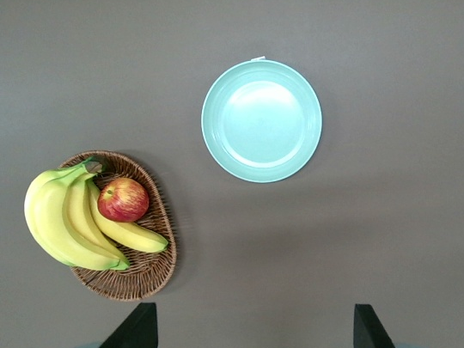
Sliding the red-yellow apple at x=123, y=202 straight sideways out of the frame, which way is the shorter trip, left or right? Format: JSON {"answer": "left"}
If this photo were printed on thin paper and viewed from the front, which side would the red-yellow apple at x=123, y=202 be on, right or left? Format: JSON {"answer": "left"}
